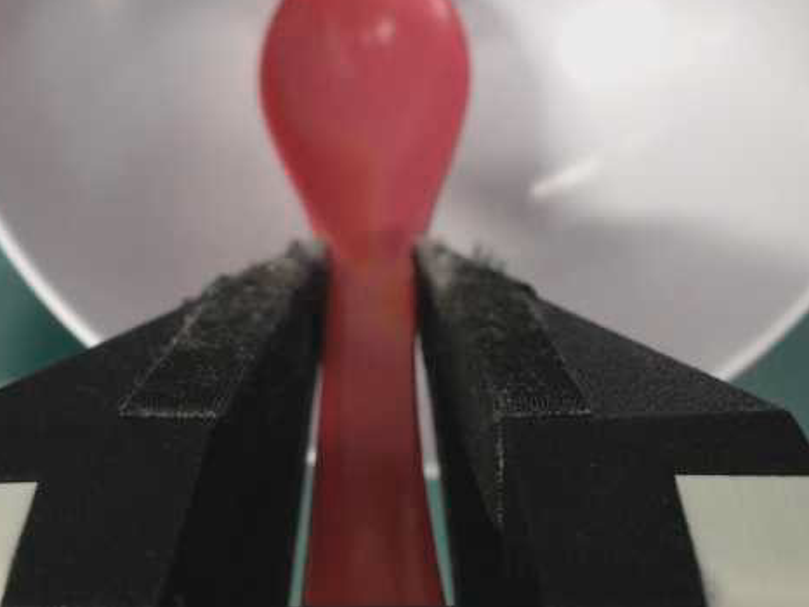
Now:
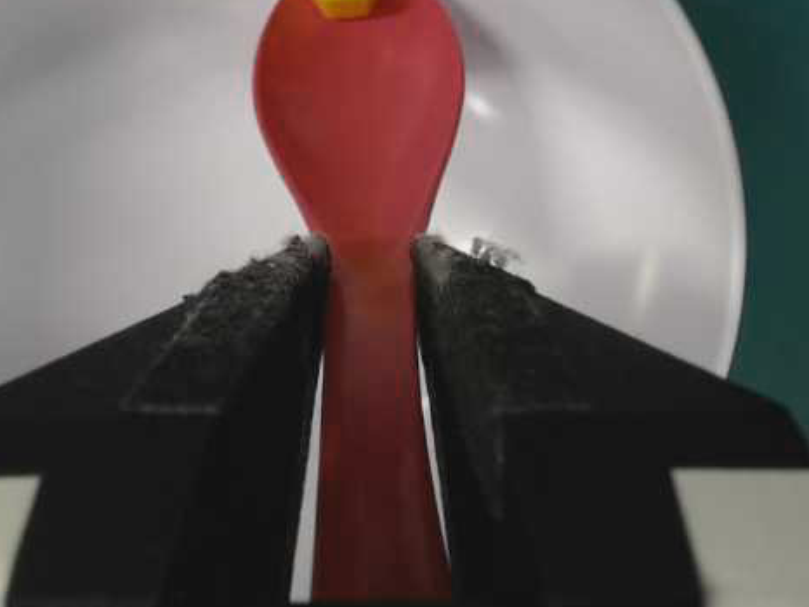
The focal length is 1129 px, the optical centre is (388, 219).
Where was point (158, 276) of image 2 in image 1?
[254, 36]
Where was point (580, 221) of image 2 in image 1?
out of view
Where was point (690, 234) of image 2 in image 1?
out of view
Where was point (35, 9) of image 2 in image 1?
out of view
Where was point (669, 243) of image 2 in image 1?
out of view
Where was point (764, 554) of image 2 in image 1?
on the gripper
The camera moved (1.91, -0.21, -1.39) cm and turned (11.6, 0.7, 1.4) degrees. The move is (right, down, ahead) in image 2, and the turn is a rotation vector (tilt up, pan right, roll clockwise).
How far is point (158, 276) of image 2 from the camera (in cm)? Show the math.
Match in image 1: (254, 36)
Lens distortion: small
Corrected for the turn = (254, 36) rotated by (-11.6, -0.7, -1.4) degrees = (240, 270)
Shift in x = 240 - 158 = 82 px
Pixels from centre = 240 - 388 = -148 px
Depth = (focal length × move right - pixels from centre × move ahead) / shift = (1129 × 1.91 - (-148) × (-1.39)) / 82 = (2156.39 - 205.72) / 82 = 1950.67 / 82 = 23.8 cm
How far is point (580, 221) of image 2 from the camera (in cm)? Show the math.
Match in image 1: out of view, so can't triangulate
Estimated depth ≈ 23.0 cm
